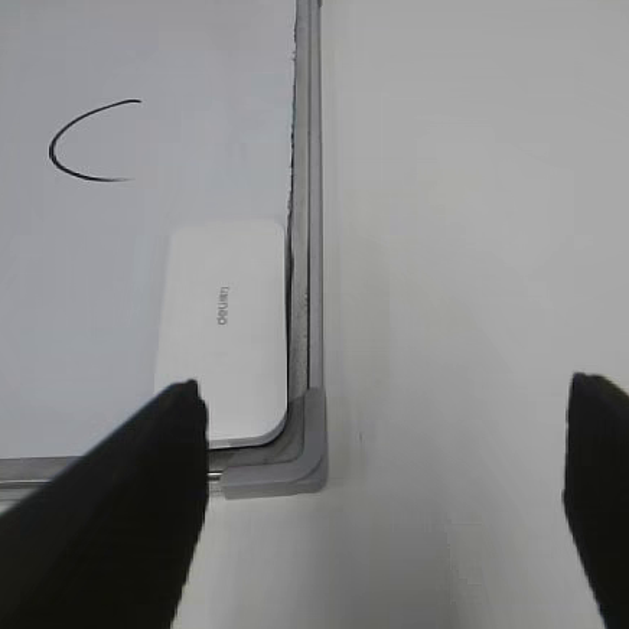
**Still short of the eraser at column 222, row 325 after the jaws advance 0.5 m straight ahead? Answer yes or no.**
No.

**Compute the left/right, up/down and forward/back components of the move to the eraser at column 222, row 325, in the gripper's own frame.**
Left: 0.079 m, then down: 0.097 m, then forward: 0.219 m.

